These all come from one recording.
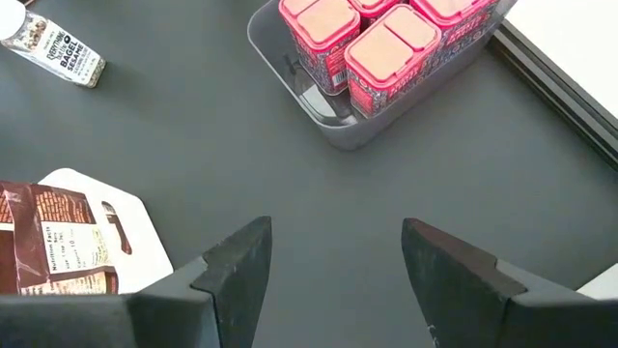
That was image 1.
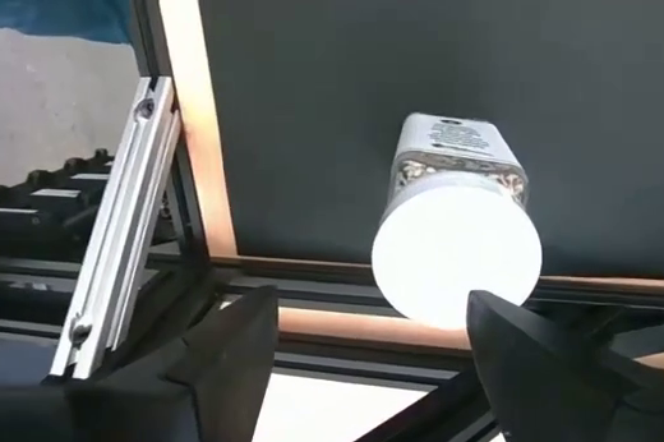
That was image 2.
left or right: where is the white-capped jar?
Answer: Right.
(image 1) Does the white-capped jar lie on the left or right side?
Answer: Left.
